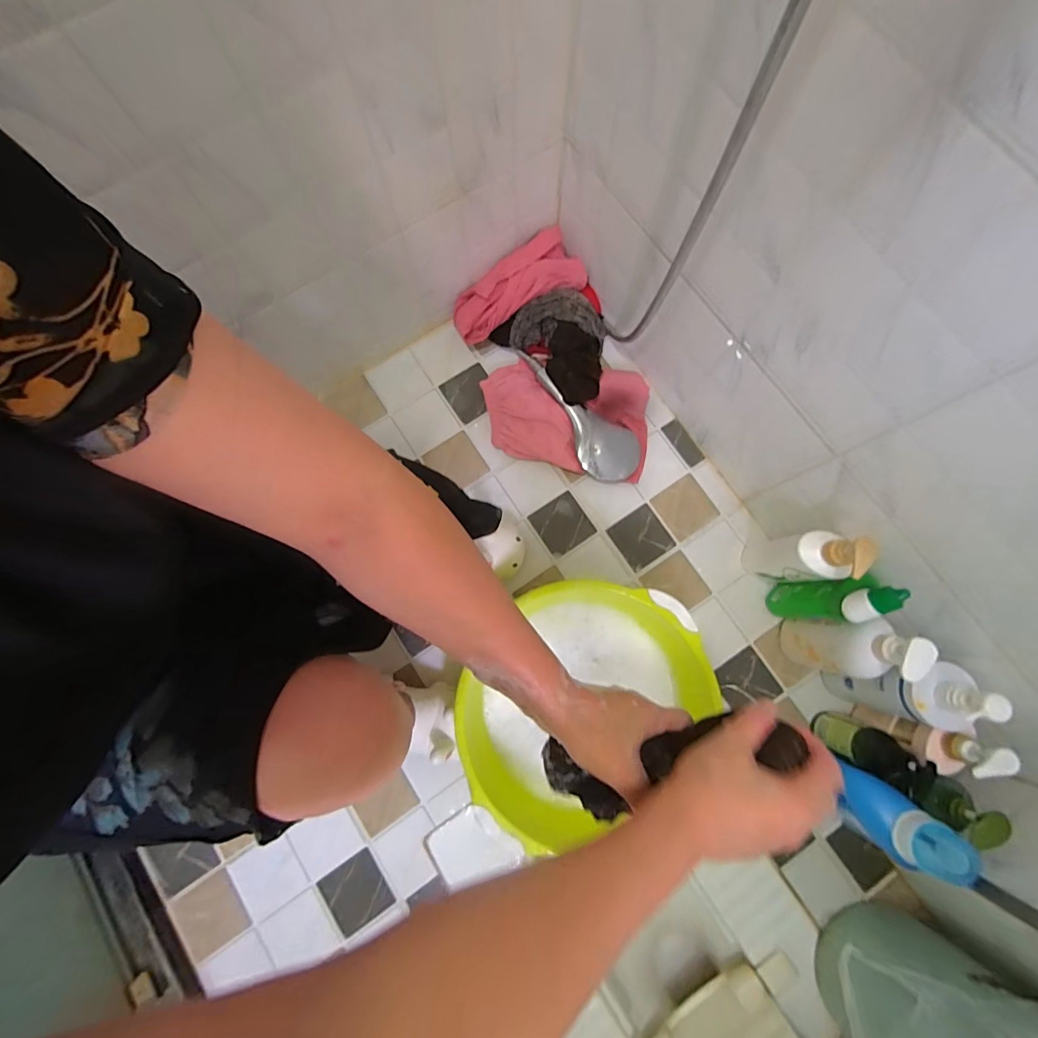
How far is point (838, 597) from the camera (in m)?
0.64
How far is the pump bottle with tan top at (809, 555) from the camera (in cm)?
68.1
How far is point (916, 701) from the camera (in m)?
0.60
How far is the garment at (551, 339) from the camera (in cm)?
80.6
